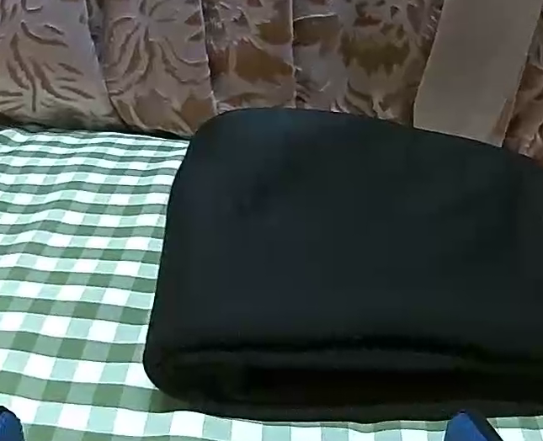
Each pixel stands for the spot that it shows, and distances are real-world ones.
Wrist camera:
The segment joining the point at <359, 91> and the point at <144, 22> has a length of 8.5 in.
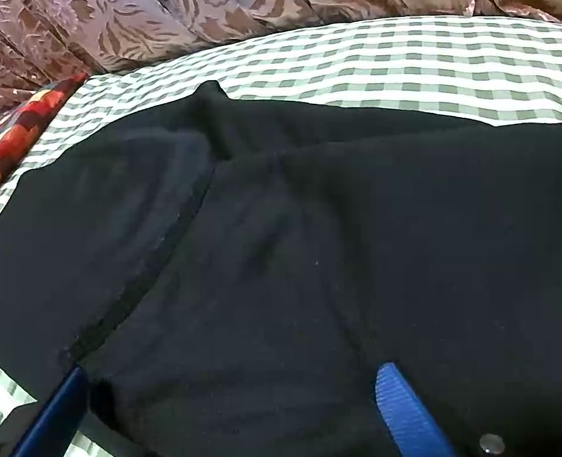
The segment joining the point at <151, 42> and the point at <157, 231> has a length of 18.8 in.
